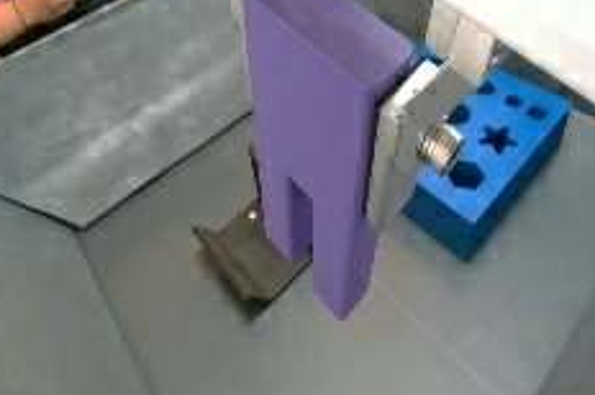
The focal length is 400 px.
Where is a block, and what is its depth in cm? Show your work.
Position in the image: (511, 126)
Edges: (427, 229), (538, 88)
Size in pixels = √((538 - 427)² + (229 - 88)²) = 179 px
True size ≈ 23.3 cm
Depth = focal length · true size / size in pixels = 400 · 23.3 / 179 = 52.1 cm
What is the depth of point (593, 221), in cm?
47.8
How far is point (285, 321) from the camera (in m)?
0.46
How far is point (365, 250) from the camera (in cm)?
15.4
